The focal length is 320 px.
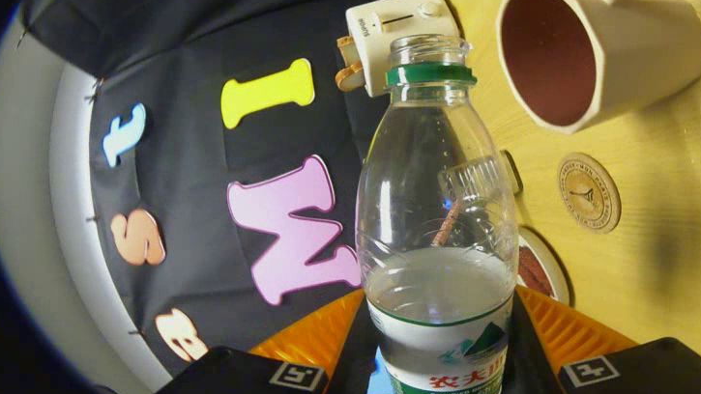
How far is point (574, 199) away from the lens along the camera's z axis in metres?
0.270

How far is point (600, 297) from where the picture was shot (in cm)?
26.7

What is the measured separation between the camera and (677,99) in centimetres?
10.7

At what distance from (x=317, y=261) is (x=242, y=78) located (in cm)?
59.3

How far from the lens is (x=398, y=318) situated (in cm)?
10.2

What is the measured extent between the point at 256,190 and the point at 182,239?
290 millimetres

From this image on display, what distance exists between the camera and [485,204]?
3.66 inches

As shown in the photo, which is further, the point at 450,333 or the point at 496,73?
the point at 496,73

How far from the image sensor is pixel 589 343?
7.3cm

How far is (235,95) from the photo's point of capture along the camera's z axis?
2.650ft

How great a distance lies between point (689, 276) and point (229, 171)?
0.868 meters

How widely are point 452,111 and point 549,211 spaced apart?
322 millimetres

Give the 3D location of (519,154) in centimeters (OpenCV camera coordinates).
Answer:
(21.7, -6.1, 36.4)

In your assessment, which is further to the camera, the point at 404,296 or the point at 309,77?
the point at 309,77

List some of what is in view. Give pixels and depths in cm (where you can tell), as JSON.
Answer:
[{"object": "white toaster", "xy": [399, 33]}, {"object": "round wooden coaster", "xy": [588, 191], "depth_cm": 24.1}, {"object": "pale wooden table", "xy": [687, 208], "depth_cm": 12.2}, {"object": "beige cup", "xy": [591, 49]}]

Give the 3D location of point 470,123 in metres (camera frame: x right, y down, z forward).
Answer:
(0.038, -0.027, 0.094)

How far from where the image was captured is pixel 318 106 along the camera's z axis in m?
0.754

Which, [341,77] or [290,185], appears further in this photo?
[290,185]
